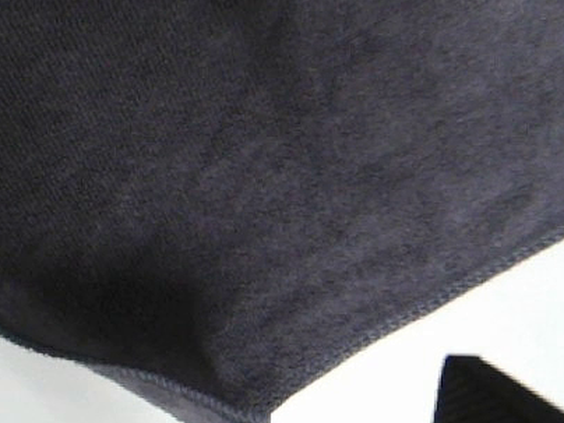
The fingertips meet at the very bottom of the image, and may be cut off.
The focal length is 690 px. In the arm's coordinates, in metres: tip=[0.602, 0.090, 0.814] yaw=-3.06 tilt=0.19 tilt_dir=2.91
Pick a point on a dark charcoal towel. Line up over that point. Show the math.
Dark charcoal towel: pixel (194, 158)
Where the gripper would land: (143, 227)
Offset right in the image ≈ 0.014 m
Offset up in the image ≈ 0.019 m
Image right, in the arm's axes = (cos(yaw), sin(yaw)) = (cos(-3.06), sin(-3.06)) = (-0.997, -0.082)
Image up, in the arm's axes = (-sin(yaw), cos(yaw)) = (0.082, -0.997)
Move = offset right × image right + offset up × image up = 0.014 × (-0.997, -0.082) + 0.019 × (0.082, -0.997) = (-0.012, -0.020) m
Target = tip + move = (0.602, 0.090) + (-0.012, -0.020) = (0.590, 0.070) m
Length of the move = √((-0.012)² + (-0.020)²) = 0.023 m
Already lined up (within 0.02 m)? 0.023 ≥ 0.02, so no
